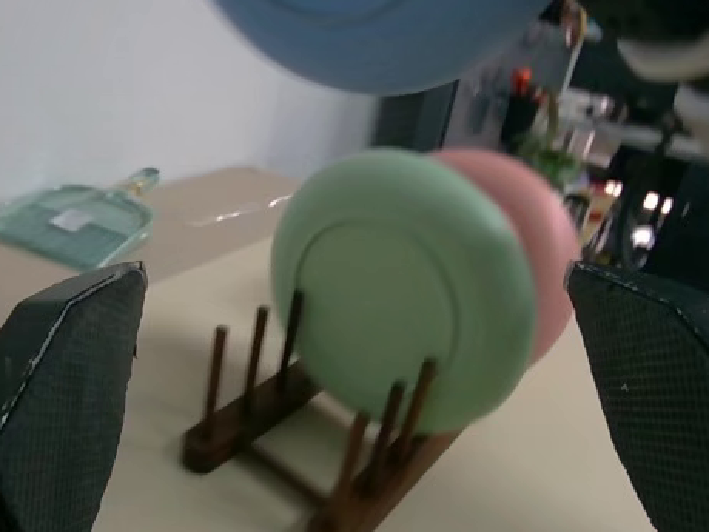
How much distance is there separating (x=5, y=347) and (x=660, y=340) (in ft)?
0.262

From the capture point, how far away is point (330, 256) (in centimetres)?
38.7

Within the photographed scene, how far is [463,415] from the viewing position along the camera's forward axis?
1.240ft

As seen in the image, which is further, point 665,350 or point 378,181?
point 378,181

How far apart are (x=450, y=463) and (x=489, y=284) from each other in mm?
156

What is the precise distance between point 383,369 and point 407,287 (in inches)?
2.30

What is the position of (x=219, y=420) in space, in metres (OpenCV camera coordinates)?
(-0.086, 0.098, 0.386)

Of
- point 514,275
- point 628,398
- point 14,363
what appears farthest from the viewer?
point 514,275

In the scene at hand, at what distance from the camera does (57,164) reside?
0.661m

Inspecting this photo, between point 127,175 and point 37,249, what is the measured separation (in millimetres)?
215

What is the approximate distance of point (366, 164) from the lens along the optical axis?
0.366 meters

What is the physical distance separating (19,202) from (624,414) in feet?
2.190

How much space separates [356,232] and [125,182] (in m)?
0.419

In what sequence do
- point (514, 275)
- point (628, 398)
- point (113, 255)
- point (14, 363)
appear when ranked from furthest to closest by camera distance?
point (113, 255) > point (514, 275) > point (628, 398) > point (14, 363)

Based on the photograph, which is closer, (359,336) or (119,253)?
(359,336)

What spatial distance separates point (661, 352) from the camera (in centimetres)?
8.1

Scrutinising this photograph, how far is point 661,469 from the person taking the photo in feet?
0.267

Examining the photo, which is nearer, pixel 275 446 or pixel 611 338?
pixel 611 338

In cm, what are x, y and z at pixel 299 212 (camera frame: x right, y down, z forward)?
(-3.6, -3.5, 39.5)

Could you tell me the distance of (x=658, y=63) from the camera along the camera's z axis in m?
0.220

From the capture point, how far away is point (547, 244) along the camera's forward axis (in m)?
0.402

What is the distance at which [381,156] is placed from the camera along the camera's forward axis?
0.366m

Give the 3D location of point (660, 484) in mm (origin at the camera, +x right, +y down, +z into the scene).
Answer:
(39, 28, 82)
